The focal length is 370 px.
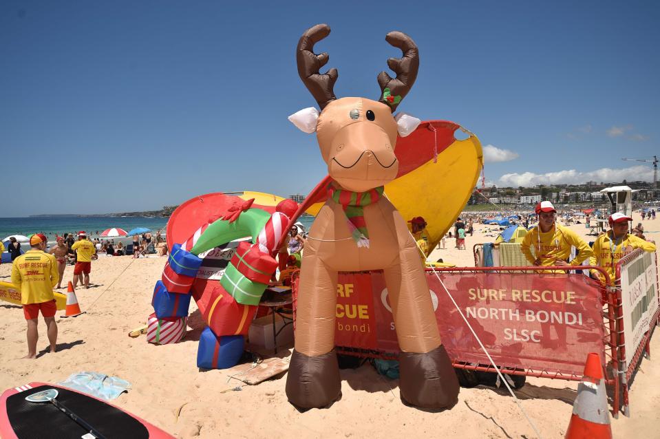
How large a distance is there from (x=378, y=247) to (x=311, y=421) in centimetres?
181

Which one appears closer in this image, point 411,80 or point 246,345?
point 411,80

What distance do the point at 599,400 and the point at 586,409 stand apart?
0.35ft

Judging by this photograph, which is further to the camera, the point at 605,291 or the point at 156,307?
the point at 156,307

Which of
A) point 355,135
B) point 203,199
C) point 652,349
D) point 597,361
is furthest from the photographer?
point 203,199

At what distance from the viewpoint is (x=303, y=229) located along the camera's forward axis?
27.6 ft

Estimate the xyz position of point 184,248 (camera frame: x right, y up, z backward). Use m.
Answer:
(-2.32, -0.47, -5.87)

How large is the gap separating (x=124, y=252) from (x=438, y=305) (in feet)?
75.2

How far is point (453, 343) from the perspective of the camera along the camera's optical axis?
13.1ft

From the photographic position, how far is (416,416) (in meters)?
3.50

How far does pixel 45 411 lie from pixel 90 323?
510cm

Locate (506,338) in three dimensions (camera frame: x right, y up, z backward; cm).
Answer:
(180, -122, -375)

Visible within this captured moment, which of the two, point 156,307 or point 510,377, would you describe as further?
point 156,307

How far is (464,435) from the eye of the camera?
3.20 m

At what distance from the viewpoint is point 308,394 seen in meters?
3.64

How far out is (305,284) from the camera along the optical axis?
12.6ft

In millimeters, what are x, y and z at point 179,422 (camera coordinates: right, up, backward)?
(-1505, -2034, -3686)

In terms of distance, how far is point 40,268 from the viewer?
5.52m

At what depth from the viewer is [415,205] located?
5.95 m

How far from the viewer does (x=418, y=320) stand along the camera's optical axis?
3.65 meters

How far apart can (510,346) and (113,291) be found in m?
10.4

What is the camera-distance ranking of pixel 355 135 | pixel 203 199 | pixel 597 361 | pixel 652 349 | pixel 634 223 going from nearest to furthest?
pixel 597 361
pixel 355 135
pixel 652 349
pixel 203 199
pixel 634 223

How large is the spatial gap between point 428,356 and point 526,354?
3.26 ft
